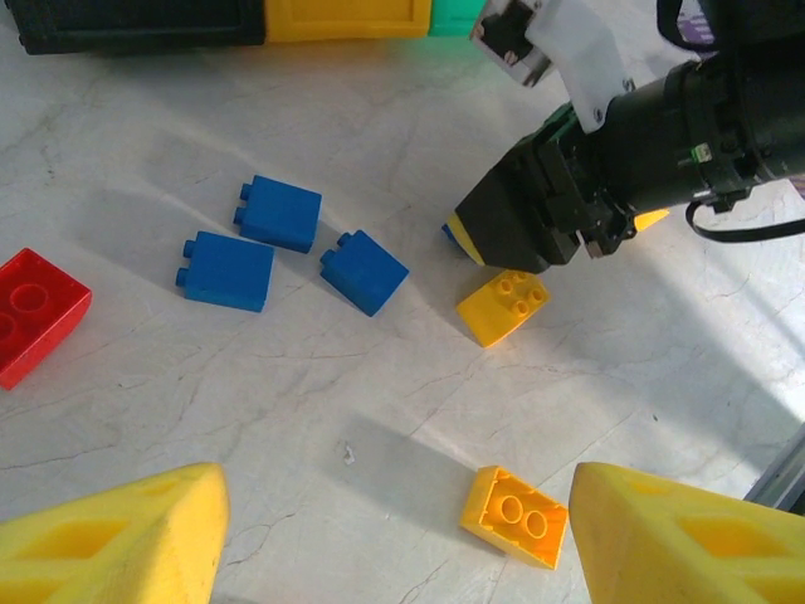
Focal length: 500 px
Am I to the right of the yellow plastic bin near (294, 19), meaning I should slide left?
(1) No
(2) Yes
(2)
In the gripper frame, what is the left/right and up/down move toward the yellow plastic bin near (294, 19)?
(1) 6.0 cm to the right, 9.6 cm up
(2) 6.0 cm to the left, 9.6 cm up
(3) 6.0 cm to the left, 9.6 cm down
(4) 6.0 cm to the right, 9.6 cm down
(2)
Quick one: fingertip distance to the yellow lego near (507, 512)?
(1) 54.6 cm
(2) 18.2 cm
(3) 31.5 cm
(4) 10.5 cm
(2)
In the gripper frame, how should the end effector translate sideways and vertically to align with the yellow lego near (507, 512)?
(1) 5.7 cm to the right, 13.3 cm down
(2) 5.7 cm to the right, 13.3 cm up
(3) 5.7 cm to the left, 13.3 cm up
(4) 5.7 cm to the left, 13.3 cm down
(1)
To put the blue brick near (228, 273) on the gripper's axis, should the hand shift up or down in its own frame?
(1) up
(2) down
(2)
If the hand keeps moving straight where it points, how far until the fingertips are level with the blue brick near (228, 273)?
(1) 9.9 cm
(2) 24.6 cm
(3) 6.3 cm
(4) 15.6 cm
(4)
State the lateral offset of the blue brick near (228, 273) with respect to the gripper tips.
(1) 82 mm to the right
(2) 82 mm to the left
(2)
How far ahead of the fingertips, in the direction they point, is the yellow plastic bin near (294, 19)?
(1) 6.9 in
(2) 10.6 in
(2)
